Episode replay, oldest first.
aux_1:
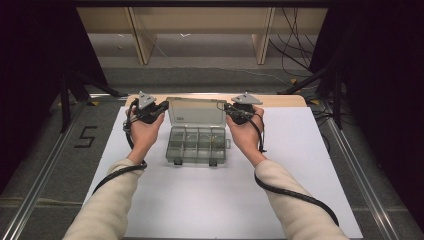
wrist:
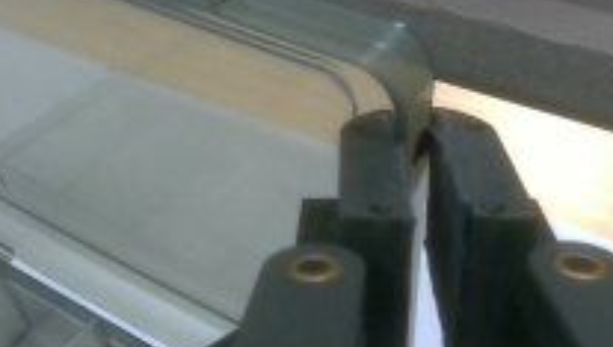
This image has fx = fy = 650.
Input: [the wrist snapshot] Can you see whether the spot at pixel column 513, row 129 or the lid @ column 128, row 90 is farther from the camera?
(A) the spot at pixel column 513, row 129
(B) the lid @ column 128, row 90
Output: (A)
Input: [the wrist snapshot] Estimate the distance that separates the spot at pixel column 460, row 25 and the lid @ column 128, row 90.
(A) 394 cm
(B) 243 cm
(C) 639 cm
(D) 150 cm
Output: (D)
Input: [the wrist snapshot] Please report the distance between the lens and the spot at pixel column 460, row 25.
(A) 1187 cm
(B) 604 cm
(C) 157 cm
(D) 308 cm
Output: (C)
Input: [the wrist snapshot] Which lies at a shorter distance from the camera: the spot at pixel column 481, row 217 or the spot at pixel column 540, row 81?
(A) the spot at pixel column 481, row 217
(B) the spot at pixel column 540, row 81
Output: (A)
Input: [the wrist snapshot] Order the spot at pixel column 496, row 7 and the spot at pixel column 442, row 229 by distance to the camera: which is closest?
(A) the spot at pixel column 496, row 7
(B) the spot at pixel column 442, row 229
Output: (B)
